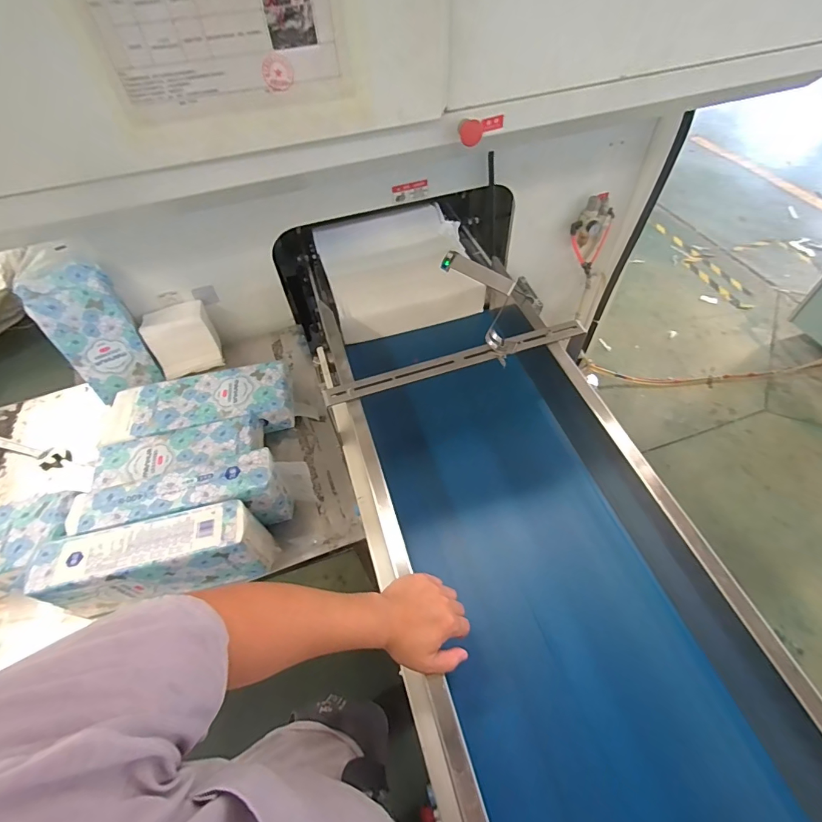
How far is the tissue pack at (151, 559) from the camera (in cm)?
77.5
